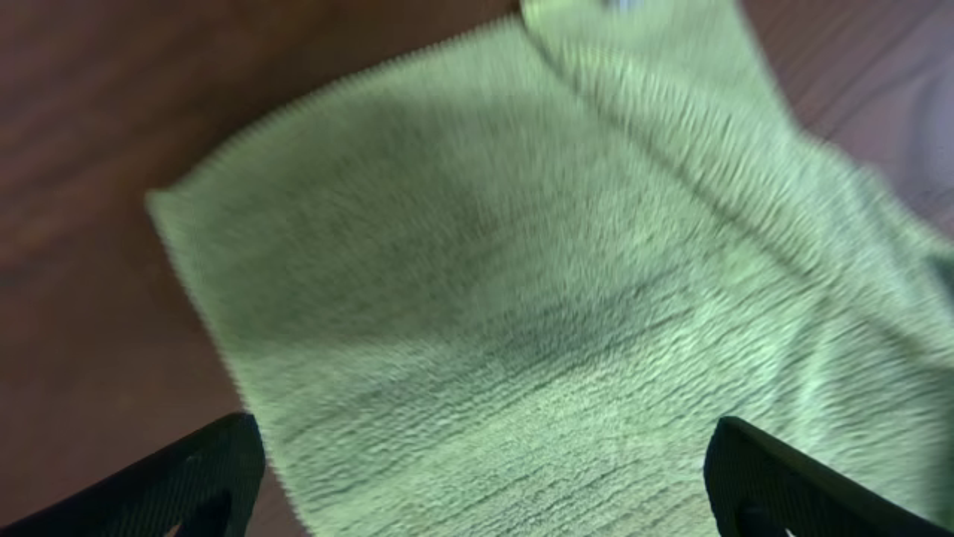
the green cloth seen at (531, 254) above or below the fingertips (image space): Above.
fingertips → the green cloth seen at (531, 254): 9.2 centimeters.
